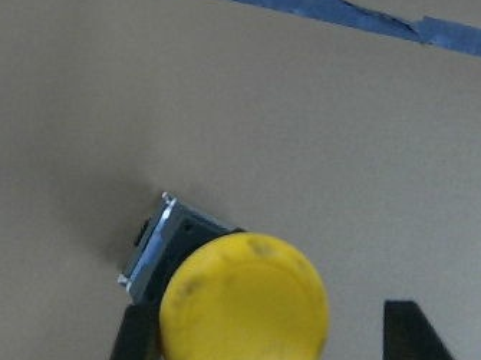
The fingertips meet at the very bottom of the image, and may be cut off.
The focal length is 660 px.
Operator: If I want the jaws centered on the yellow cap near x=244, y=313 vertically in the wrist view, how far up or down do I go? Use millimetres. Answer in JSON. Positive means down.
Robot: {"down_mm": -16}
